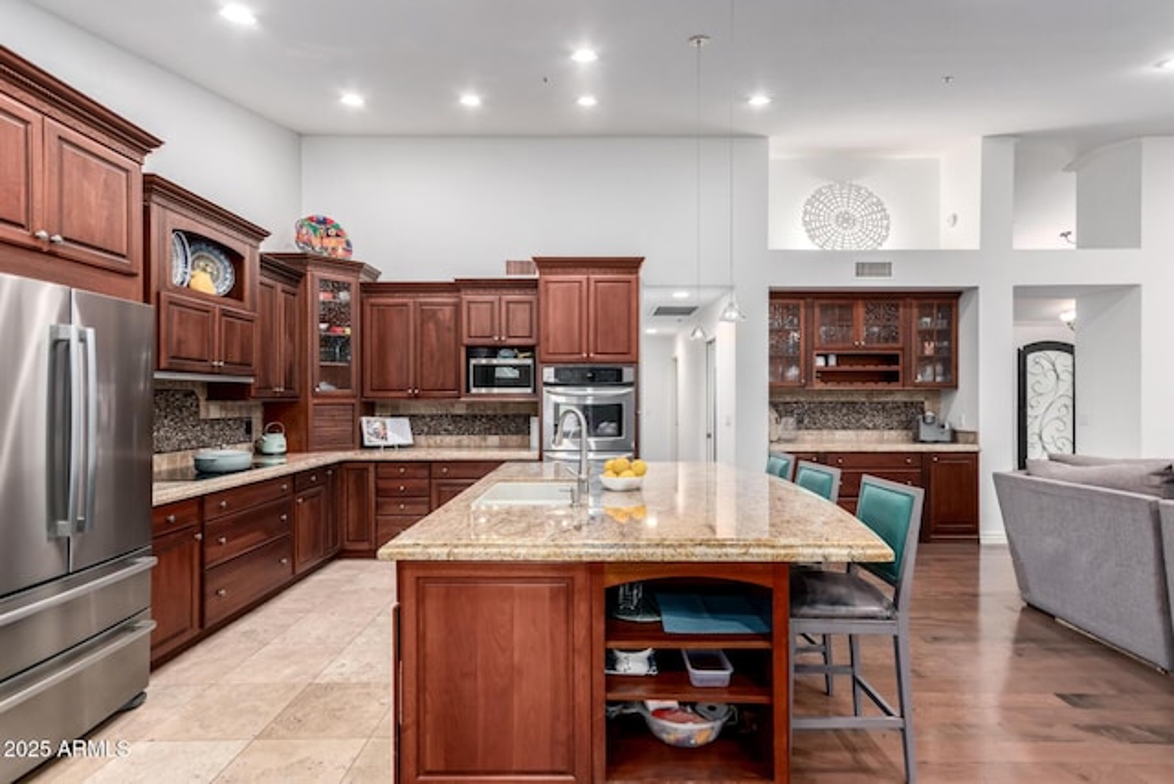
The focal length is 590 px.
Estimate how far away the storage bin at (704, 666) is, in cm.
177.0
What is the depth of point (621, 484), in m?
2.453
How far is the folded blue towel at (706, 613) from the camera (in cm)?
180.9
